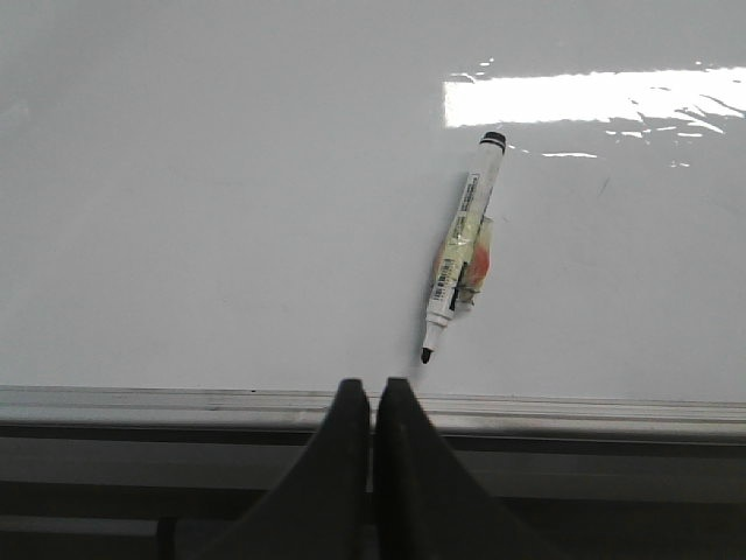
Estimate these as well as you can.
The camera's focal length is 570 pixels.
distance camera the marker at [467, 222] Approximately 31.5 centimeters.
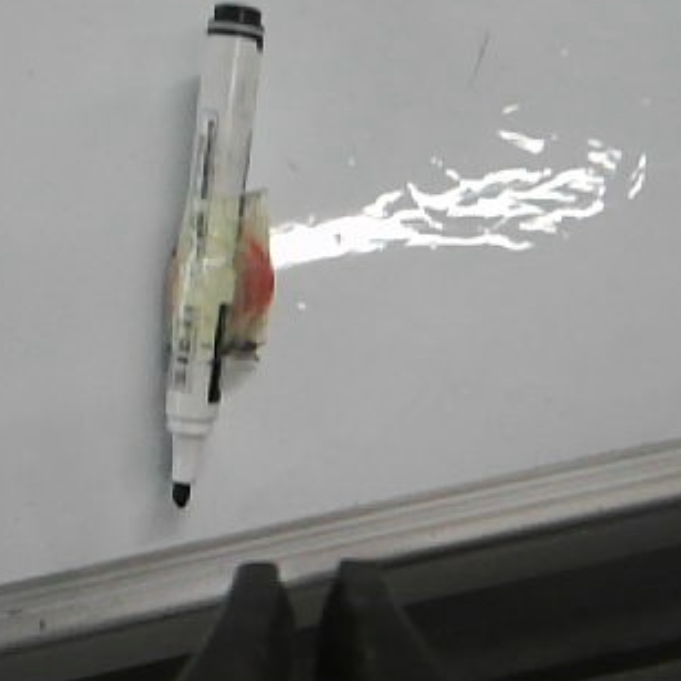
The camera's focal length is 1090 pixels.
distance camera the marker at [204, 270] Approximately 28.9 centimeters.
